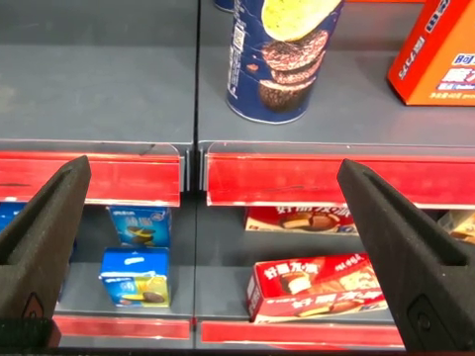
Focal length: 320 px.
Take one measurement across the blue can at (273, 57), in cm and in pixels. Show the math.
Actual span ≈ 6.1 cm
Endpoints: (230, 52), (321, 63)
Apparent span = √((321 − 230)² + (63 − 52)²) = 92 px
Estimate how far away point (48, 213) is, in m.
0.090
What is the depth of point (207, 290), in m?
0.557
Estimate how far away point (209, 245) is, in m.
0.608
